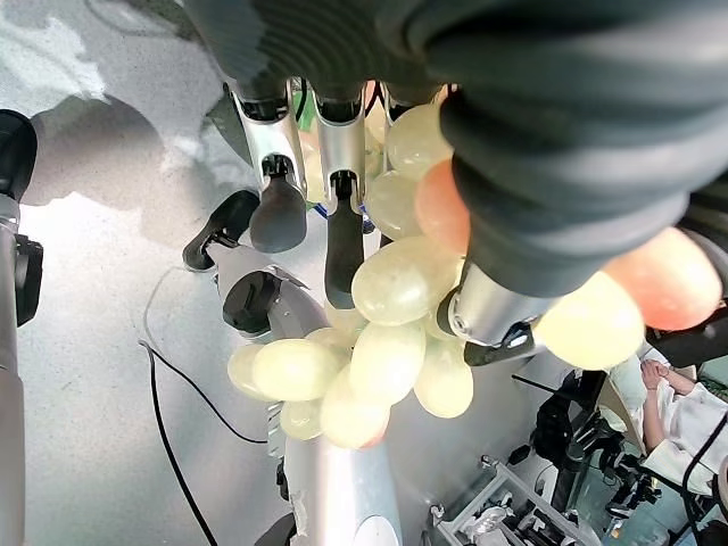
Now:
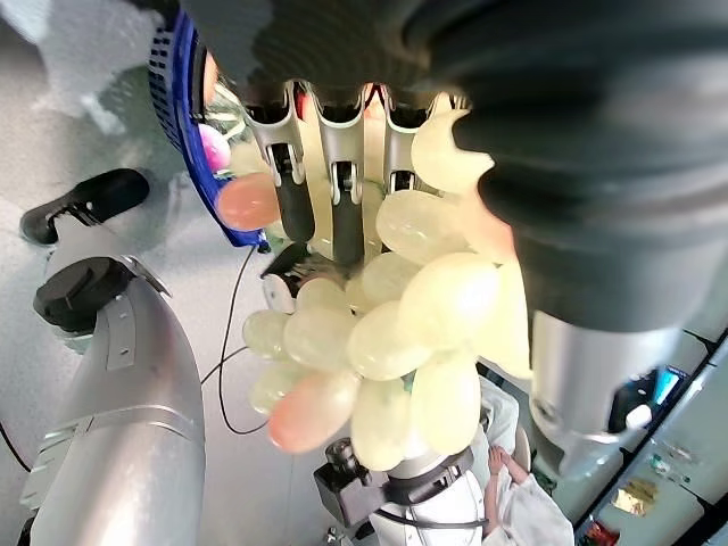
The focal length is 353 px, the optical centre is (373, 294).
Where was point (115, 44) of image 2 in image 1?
[200, 88]
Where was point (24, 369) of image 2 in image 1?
[217, 364]
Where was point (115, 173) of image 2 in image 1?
[233, 197]
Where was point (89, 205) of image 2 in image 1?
[224, 230]
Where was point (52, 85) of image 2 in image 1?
[169, 143]
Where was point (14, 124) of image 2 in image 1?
[155, 184]
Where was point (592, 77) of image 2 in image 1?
on the gripper
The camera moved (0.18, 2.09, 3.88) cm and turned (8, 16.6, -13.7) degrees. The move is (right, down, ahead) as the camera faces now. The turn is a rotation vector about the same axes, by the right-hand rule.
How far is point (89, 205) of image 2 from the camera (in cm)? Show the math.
Same point in image 1: (224, 230)
Lens distortion: small
Without the rotation = (224, 230) rotated by (-8, -16.6, 13.7) degrees = (108, 221)
Disparity in x = 108 - 89 = 19 px
Pixels from centre = 108 - 373 = -265 px
Depth = (focal length · move right - pixels from centre · move ahead) / disparity = (353 · 0.18 - (-265) · 3.88) / 19 = (63.54 - (-1028.2)) / 19 = 1091.74 / 19 = 57.5 cm
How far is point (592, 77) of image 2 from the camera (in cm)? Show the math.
Same point in image 1: it moves with the camera, so can't triangulate
Depth by eye ≈ 4.2 cm
